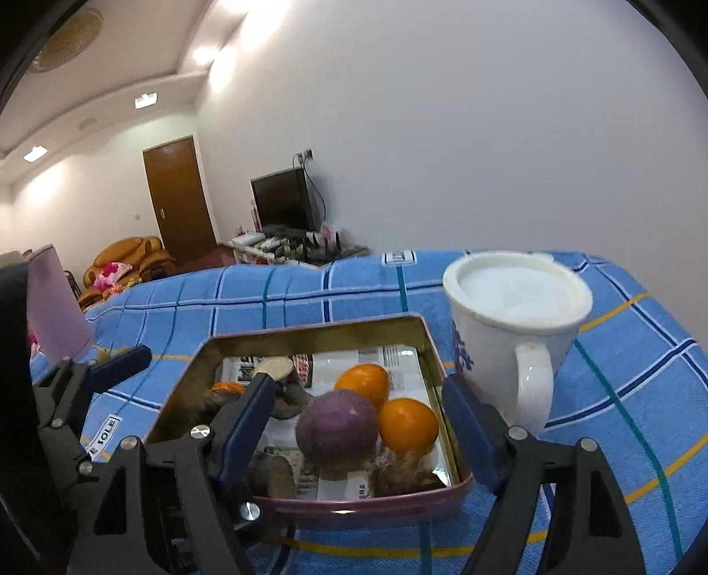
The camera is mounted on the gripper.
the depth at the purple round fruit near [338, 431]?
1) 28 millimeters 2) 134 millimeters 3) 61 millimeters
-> 2
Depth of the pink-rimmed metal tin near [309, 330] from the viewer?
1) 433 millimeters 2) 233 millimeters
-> 2
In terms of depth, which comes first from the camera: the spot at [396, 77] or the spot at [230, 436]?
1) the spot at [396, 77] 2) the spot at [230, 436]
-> 2
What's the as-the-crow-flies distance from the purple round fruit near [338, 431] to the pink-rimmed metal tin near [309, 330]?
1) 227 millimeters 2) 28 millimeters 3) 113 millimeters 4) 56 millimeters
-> 3
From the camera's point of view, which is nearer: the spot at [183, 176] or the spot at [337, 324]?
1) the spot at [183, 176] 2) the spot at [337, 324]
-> 2
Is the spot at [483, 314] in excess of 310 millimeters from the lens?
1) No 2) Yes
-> 1
